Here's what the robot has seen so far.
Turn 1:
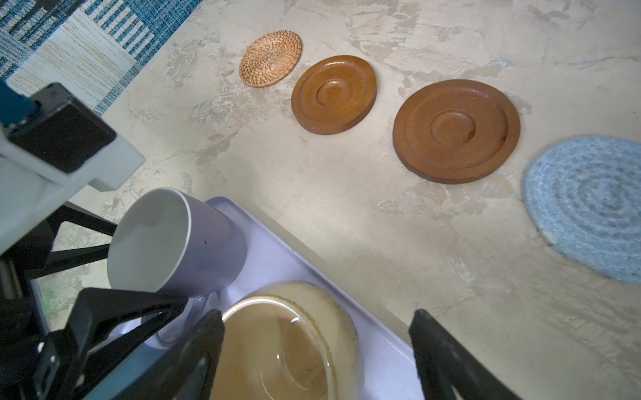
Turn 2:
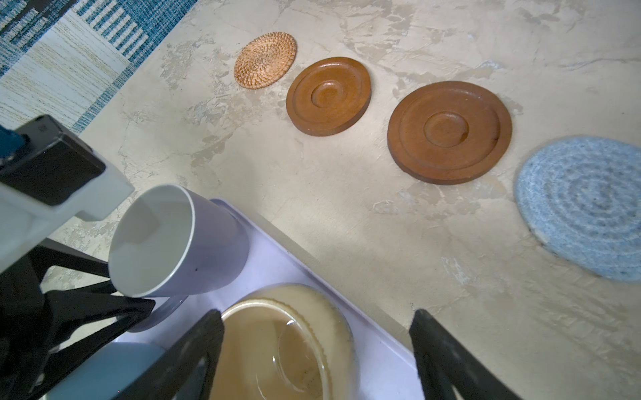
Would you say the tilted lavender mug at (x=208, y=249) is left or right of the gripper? left
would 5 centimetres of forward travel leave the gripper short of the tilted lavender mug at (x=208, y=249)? yes
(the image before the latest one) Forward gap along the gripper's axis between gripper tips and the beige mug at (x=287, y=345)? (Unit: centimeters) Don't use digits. six centimetres
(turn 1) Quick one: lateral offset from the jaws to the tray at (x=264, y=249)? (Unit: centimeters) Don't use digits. five centimetres left
